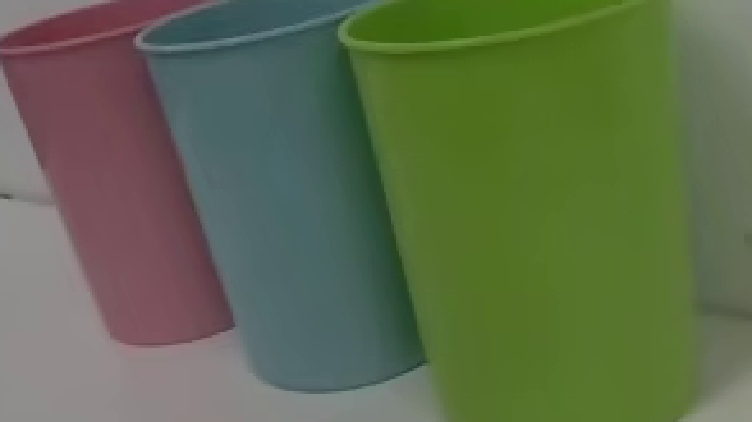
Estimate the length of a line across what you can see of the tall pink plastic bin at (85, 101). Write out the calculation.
True span ≈ 25.5 cm
Opposite edges: (106, 3), (117, 338)
Span in pixels = √((117 − 106)² + (338 − 3)²) = 335 px
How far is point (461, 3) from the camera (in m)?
0.565
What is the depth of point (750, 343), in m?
0.587
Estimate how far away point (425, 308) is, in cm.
52.5
